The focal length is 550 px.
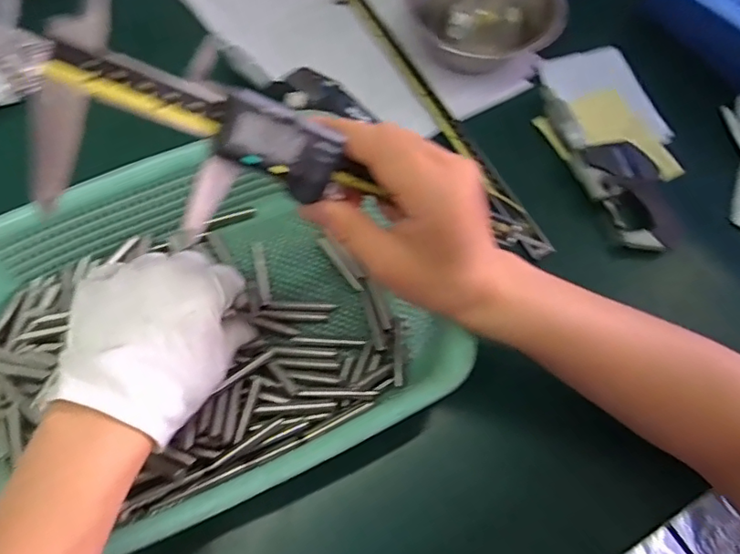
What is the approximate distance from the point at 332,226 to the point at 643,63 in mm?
391

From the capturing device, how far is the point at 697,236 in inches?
17.98

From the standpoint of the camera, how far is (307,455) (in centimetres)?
28.5

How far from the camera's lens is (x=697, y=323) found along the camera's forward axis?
504mm

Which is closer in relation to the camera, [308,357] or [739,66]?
[308,357]

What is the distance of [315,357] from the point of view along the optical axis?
363 millimetres

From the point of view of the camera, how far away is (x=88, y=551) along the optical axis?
0.209m

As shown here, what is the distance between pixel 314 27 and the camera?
1.633 feet

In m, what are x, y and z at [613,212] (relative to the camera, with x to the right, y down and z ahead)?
(0.179, -0.048, 0.430)

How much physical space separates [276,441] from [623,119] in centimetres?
37.5

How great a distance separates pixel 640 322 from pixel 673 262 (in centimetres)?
18.3

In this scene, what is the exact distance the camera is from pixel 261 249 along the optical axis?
392 millimetres

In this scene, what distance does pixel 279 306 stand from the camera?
382 millimetres

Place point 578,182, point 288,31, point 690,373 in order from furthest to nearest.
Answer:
point 288,31, point 578,182, point 690,373

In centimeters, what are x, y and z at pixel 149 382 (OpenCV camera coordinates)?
(-10.3, 4.9, 24.2)

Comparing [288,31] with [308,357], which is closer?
[308,357]

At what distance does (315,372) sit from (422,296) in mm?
110

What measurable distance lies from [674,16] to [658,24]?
12 millimetres

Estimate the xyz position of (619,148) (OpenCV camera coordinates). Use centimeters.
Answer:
(18.4, -9.7, 43.2)

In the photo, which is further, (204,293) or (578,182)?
(578,182)

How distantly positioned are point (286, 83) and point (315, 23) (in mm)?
87

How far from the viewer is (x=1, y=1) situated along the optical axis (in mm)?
423

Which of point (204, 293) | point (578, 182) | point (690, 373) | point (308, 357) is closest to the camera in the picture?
point (204, 293)
